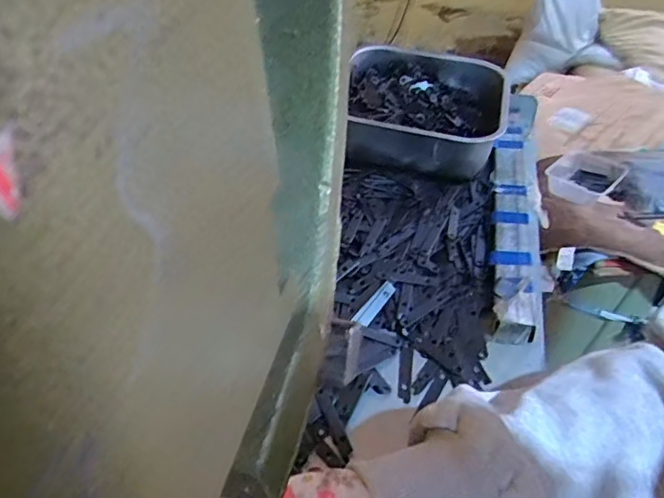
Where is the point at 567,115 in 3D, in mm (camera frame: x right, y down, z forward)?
(764, -432, 1877)

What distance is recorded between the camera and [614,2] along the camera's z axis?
2.088 m

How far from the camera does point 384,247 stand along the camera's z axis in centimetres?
50.0

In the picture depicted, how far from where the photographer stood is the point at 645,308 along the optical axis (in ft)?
3.287

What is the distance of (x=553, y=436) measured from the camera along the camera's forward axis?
0.293 metres

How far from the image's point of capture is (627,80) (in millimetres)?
2012

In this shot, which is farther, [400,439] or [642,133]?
[642,133]

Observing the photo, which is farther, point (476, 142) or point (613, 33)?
point (613, 33)

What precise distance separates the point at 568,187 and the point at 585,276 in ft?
0.570

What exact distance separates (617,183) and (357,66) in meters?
0.644

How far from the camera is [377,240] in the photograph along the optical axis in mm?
506

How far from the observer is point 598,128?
1872 millimetres

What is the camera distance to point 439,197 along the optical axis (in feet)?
1.811

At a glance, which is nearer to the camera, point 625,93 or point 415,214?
point 415,214

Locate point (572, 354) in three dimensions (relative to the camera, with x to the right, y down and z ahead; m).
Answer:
(0.444, 0.196, 1.070)

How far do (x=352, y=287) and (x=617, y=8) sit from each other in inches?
83.17

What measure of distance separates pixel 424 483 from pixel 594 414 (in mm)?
102

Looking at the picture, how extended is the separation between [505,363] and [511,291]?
5.8 centimetres

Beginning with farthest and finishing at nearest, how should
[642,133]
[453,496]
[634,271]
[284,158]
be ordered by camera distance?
[642,133], [634,271], [453,496], [284,158]

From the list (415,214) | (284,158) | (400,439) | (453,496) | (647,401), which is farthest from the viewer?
(415,214)

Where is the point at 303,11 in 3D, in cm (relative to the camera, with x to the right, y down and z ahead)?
(-0.8, -6.7, 16.0)

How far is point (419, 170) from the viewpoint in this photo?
1.872 ft

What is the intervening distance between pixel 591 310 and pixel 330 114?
99.2 centimetres
